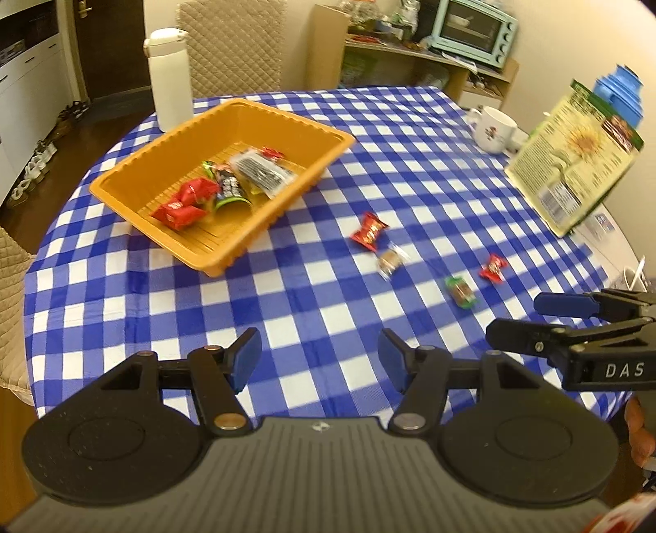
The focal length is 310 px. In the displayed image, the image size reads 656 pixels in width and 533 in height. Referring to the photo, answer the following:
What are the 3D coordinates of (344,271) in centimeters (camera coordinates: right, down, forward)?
(2.5, 1.2, 32.2)

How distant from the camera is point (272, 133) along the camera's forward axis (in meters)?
0.421

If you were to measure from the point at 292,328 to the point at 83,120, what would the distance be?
9.608 ft

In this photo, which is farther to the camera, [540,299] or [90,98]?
[90,98]

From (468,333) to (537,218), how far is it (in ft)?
1.041

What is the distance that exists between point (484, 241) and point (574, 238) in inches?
10.10

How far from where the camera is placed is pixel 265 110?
407 mm

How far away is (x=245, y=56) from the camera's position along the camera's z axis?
99.6 cm

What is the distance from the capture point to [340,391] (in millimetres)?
244

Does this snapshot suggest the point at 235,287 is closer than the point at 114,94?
Yes

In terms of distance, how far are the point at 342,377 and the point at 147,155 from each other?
339 mm

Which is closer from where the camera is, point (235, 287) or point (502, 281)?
point (235, 287)

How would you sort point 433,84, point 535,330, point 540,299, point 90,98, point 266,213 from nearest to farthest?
point 535,330
point 540,299
point 266,213
point 433,84
point 90,98

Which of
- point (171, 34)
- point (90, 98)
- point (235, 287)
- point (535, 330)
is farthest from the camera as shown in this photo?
point (90, 98)

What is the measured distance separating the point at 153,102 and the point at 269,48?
1697 mm

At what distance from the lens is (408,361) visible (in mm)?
94

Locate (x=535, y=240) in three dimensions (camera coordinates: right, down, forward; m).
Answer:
(0.347, -0.030, 0.404)

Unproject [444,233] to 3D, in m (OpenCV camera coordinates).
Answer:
(0.164, -0.035, 0.379)

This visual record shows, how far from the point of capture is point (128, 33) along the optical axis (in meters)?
1.724

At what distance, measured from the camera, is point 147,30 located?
0.868m

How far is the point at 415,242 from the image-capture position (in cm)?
36.1

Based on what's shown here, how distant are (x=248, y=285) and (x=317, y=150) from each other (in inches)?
8.51

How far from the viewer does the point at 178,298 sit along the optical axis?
0.277 m
